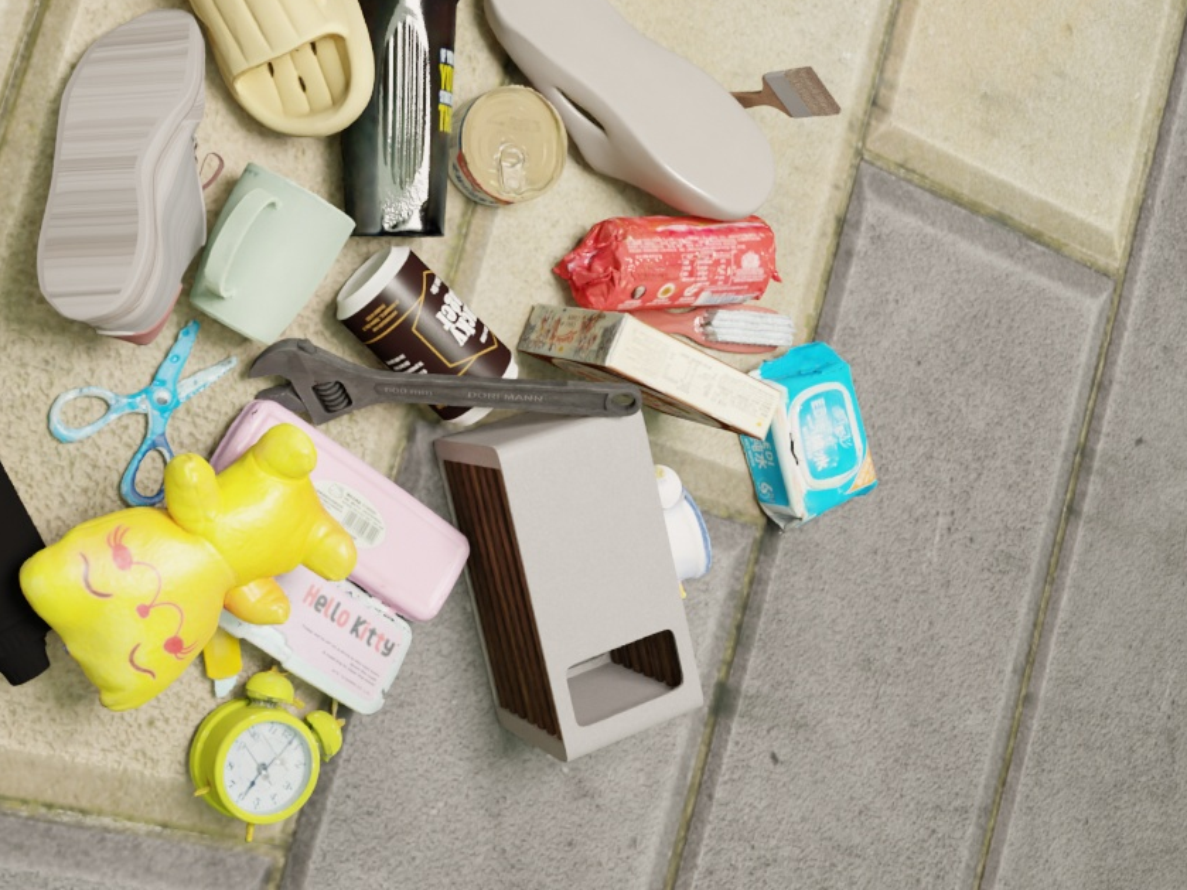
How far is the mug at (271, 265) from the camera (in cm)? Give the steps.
Edge pixels: (305, 188), (225, 326)
Physical size across the line of sight: about 10.6 cm
Apparent size = sqrt((305 - 225)^2 + (326 - 188)^2) = 160 px
Focal length: about 1300 px
Distance from the camera = focal length * physical size / apparent size = 1300 * 10.6 / 160 = 86.1 cm
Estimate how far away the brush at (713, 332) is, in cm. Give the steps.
Edge pixels: (635, 317), (791, 318)
Physical size across the line of sight: about 12.6 cm
Apparent size = sqrt((791 - 635)^2 + (318 - 317)^2) = 156 px
Distance from the camera = focal length * physical size / apparent size = 1300 * 12.6 / 156 = 105.0 cm
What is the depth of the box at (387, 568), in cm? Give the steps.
Edge pixels: (209, 459), (440, 610)
Physical size across the line of sight: about 19.3 cm
Apparent size = sqrt((440 - 209)^2 + (610 - 459)^2) = 276 px
Distance from the camera = focal length * physical size / apparent size = 1300 * 19.3 / 276 = 90.9 cm
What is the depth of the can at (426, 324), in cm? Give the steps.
Edge pixels: (347, 279), (484, 414)
Physical size across the line of sight: about 13.8 cm
Apparent size = sqrt((484 - 347)^2 + (414 - 279)^2) = 192 px
Distance from the camera = focal length * physical size / apparent size = 1300 * 13.8 / 192 = 93.4 cm
